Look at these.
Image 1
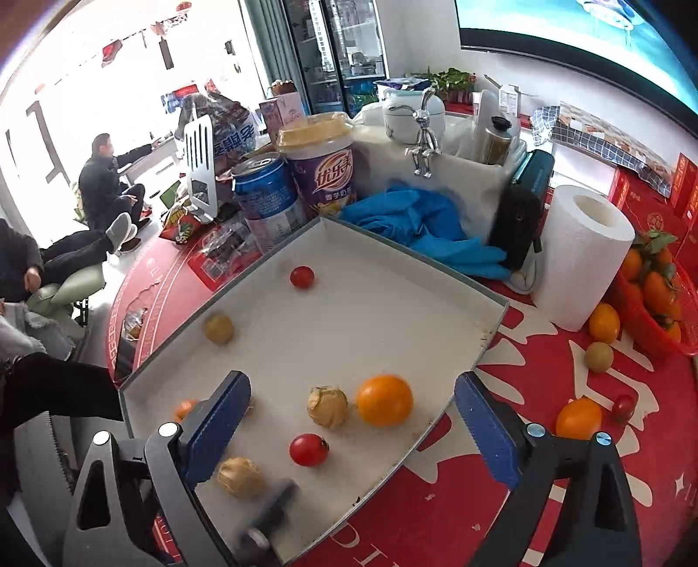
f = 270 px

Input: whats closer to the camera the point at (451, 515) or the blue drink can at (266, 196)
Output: The point at (451, 515)
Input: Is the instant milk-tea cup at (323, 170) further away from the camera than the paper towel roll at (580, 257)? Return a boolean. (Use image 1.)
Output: True
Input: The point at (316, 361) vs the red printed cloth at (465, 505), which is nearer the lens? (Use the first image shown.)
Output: The red printed cloth at (465, 505)
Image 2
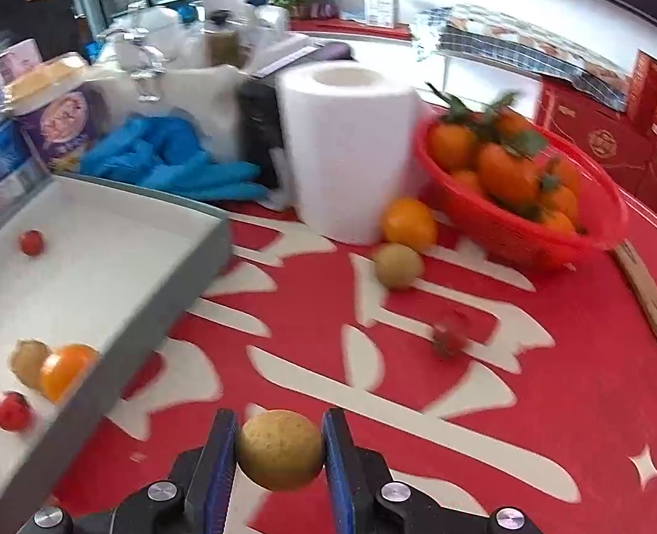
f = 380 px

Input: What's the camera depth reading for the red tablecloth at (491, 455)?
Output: 0.151 meters
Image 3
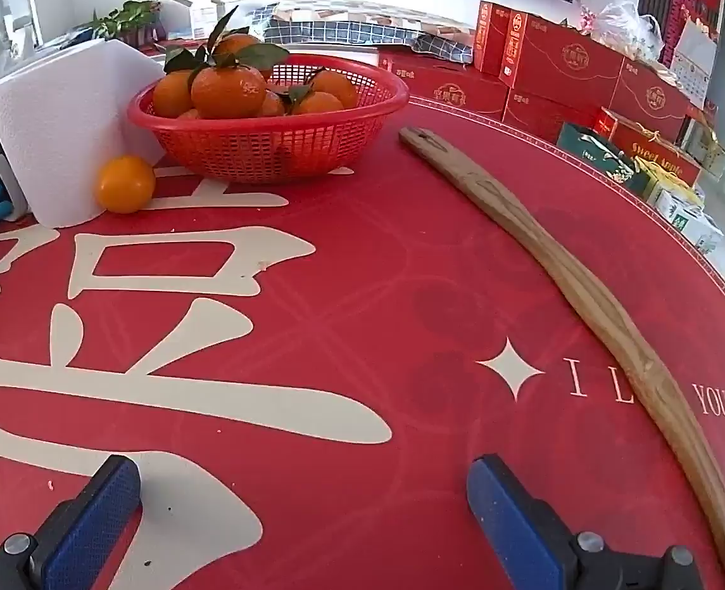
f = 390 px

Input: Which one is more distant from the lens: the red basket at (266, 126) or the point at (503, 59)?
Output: The point at (503, 59)
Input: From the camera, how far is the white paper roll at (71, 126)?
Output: 0.147 meters
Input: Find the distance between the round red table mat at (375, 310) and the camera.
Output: 0.154 meters
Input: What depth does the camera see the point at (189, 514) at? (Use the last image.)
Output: 0.091 meters
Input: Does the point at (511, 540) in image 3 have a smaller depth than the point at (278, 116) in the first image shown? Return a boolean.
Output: True
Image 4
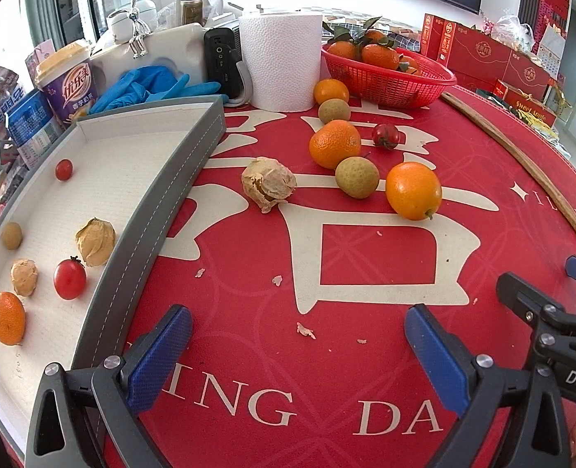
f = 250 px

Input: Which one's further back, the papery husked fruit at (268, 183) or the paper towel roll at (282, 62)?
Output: The paper towel roll
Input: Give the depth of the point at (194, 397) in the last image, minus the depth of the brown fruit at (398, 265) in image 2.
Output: -0.118 meters
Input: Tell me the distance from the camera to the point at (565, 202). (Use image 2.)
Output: 0.231 meters
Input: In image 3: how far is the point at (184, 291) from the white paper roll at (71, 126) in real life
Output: 0.117 meters
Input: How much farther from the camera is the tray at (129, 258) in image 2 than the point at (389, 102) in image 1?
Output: 0.040 meters
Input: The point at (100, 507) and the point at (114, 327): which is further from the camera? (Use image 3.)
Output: The point at (114, 327)
